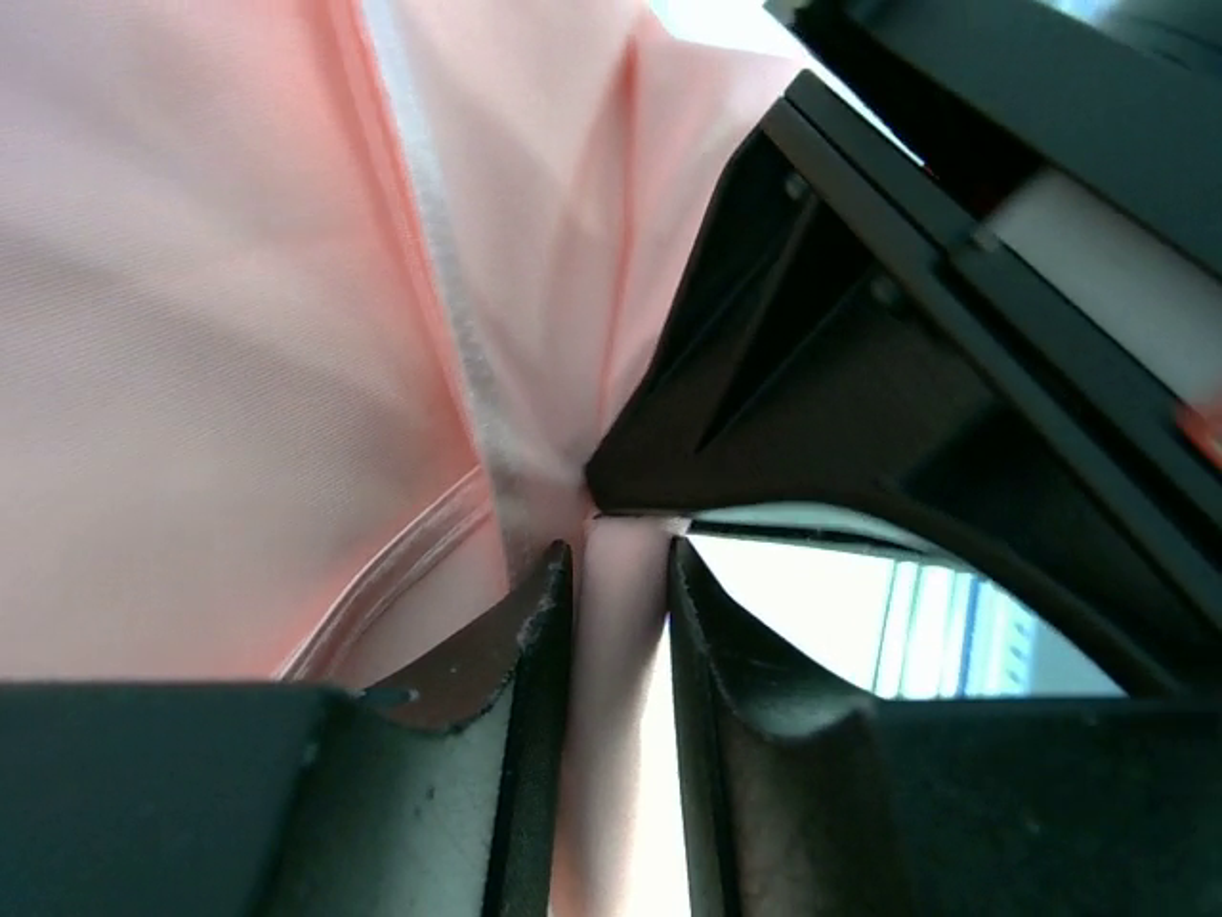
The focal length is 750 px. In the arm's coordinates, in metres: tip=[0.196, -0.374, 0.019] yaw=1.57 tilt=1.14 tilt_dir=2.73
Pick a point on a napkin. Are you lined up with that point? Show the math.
Napkin: at (212, 344)
Where the gripper would land, going straight down: (613, 555)
Offset right in the picture ≈ -0.072 m
Offset up in the picture ≈ 0.033 m
Picture right, in the arm's axes = (cos(yaw), sin(yaw)) = (cos(1.57), sin(1.57)) = (0.001, 1.000)
Picture up, in the arm's axes = (-sin(yaw), cos(yaw)) = (-1.000, 0.001)
Move = offset right × picture right + offset up × picture up = -0.072 × (0.001, 1.000) + 0.033 × (-1.000, 0.001) = (-0.033, -0.072) m
Goal = tip + move = (0.196, -0.374) + (-0.033, -0.072) = (0.163, -0.446) m
Length of the move = √((-0.033)² + (-0.072)²) = 0.079 m
Lined up (within 0.02 m)? 0.079 ≥ 0.02, so no
